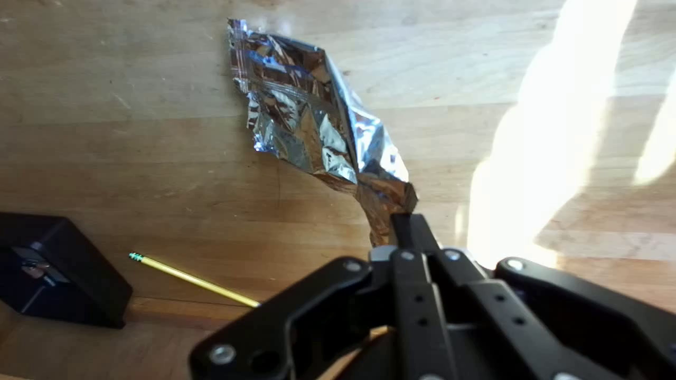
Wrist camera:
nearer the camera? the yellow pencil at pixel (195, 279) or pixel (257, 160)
Pixel (257, 160).
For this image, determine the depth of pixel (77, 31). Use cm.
The depth is 25.6 cm.
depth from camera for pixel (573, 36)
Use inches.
7.8 in from the camera.
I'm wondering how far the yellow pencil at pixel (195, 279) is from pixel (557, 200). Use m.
Best guess: 0.388 m.
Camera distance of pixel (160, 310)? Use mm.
Somewhere near 515 mm.
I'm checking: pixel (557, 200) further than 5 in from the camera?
yes
